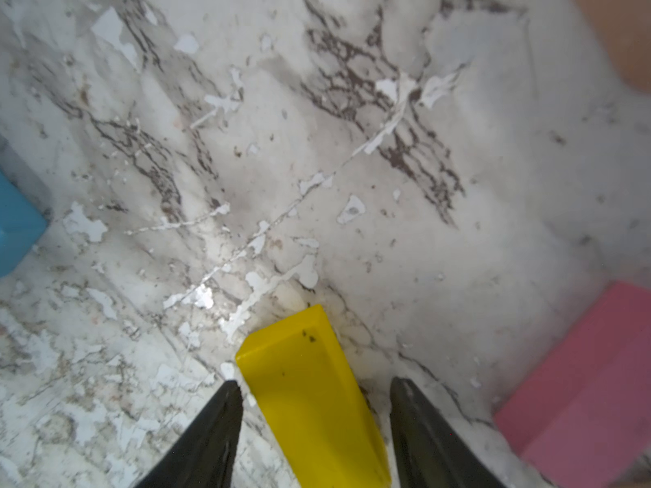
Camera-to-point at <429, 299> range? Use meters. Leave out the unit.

0.096

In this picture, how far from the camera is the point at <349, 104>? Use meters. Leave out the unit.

0.085

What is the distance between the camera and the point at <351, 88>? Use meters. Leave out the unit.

0.084

